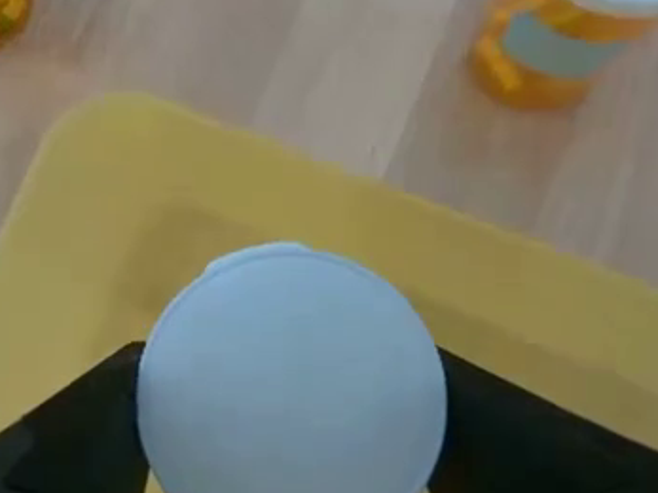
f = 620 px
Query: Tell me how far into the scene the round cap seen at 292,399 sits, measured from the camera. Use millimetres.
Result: 88 mm
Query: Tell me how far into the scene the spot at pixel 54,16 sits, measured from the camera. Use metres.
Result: 0.204 m
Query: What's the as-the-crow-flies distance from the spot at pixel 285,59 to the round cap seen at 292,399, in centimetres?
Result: 14.3 cm
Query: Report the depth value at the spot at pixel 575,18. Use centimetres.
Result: 15.2 cm
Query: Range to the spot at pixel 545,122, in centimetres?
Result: 20.4 cm
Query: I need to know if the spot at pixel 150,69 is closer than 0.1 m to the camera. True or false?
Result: false
